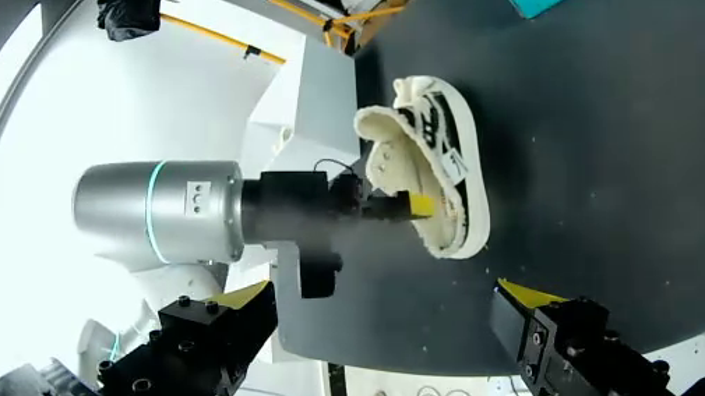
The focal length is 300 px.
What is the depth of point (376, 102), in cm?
56.1
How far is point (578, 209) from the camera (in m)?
0.245
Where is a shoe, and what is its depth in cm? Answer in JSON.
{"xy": [426, 152], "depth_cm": 29.6}
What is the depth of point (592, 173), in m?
0.240
